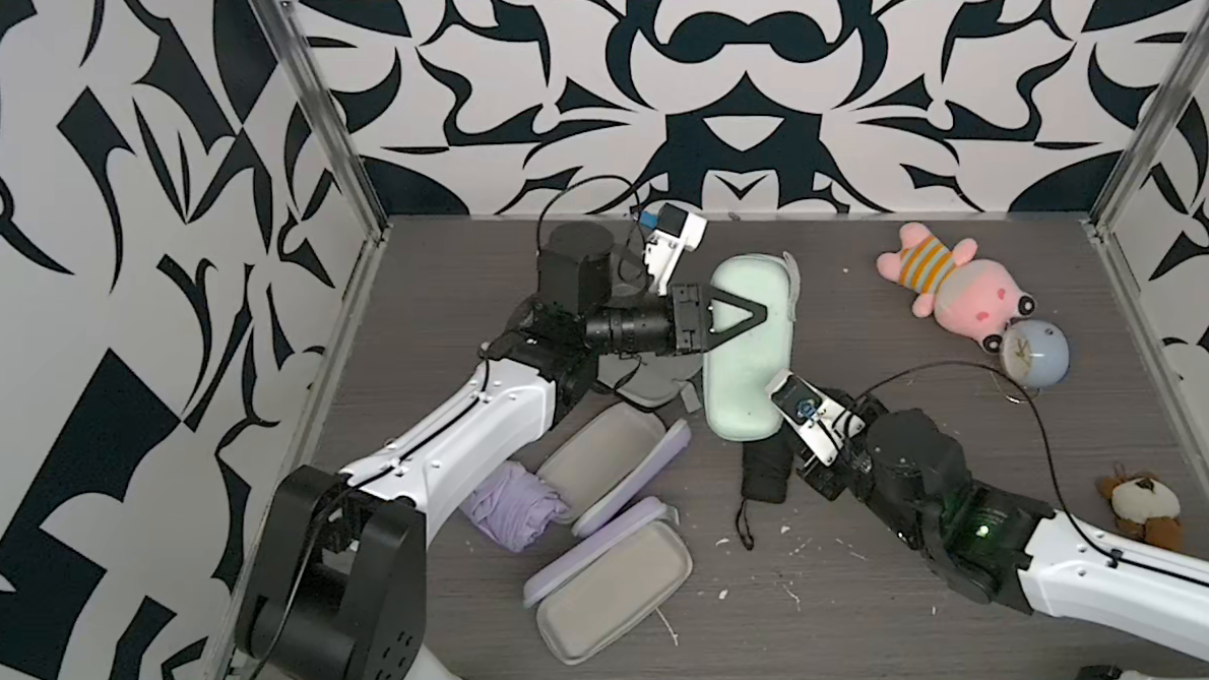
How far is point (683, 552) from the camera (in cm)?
87.4
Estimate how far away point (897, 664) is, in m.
0.82
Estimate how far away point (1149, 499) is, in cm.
90.7
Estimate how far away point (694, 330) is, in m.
0.72
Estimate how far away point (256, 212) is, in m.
0.97
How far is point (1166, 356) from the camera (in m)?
1.13
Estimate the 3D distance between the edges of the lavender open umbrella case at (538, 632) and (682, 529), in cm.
18.8
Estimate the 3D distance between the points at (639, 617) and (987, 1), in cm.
86.1
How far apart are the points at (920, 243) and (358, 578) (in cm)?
86.7
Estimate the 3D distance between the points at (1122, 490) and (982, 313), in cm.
27.1
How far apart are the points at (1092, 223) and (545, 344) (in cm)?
98.4
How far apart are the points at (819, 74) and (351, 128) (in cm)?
68.9
